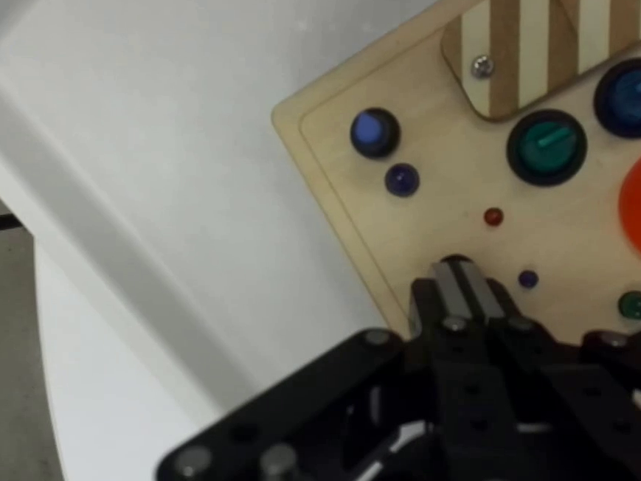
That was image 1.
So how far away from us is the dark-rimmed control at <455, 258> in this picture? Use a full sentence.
In this image, the depth of the dark-rimmed control at <455, 258> is roughly 0.168 metres.
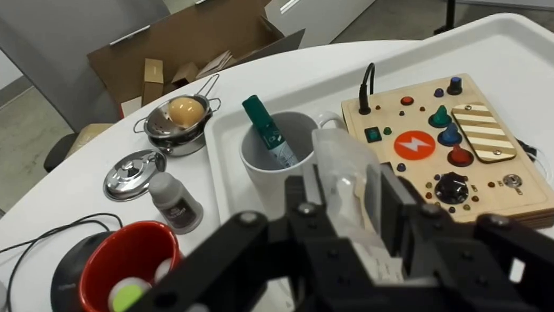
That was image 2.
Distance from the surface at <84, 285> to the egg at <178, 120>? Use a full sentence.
A straight line from the egg at <178, 120> to the surface at <84, 285> would be 0.272 metres long.
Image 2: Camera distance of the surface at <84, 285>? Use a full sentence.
The surface at <84, 285> appears at a camera distance of 0.339 metres.
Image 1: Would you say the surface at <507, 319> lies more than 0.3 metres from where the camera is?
No.
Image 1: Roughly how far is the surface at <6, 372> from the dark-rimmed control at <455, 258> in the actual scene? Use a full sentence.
Measured in 3D, the distance from the surface at <6, 372> to the dark-rimmed control at <455, 258> is 1.249 metres.
